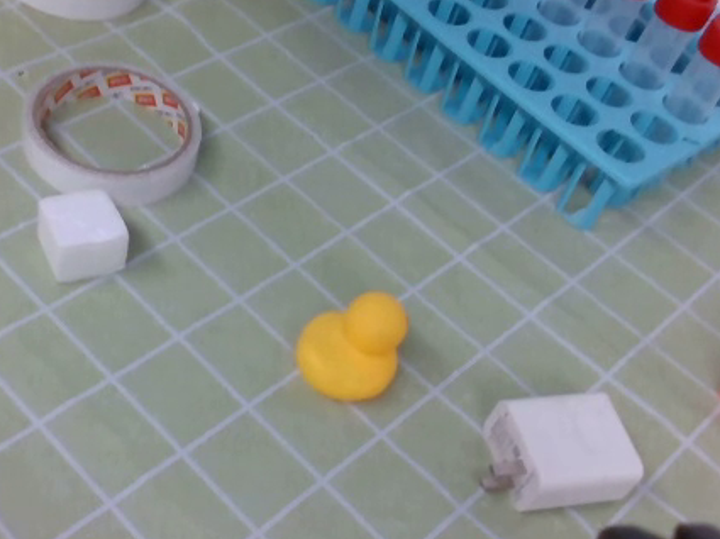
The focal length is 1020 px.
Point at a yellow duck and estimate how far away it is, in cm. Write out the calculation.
Location: (348, 350)
Endpoints: (304, 375), (407, 328)
Span in the image = sqrt((407 - 304)^2 + (375 - 328)^2) = 113 px
True span: about 5.1 cm
Depth = focal length * true span / span in the image = 1020 * 5.1 / 113 = 46.0 cm
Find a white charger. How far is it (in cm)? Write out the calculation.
Location: (561, 451)
Endpoints: (491, 458), (631, 445)
Span in the image = sqrt((631 - 491)^2 + (458 - 445)^2) = 141 px
True span: about 6.0 cm
Depth = focal length * true span / span in the image = 1020 * 6.0 / 141 = 43.4 cm
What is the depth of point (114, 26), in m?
0.61
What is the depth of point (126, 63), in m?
0.59
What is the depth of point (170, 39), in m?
0.61
